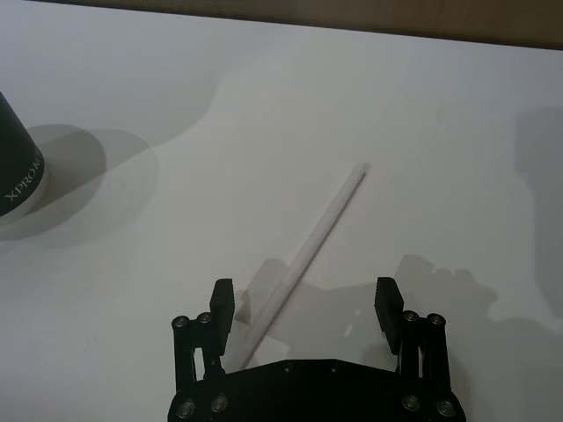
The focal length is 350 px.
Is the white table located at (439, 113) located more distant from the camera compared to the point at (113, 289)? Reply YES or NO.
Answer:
YES.
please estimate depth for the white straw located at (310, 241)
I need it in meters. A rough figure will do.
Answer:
About 0.21 m.
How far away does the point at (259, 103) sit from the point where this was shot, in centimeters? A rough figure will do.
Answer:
About 27 cm.
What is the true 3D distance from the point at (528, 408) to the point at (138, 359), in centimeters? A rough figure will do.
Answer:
About 19 cm.
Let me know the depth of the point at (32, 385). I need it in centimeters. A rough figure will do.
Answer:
About 17 cm.
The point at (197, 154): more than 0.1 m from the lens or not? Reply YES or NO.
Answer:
YES.
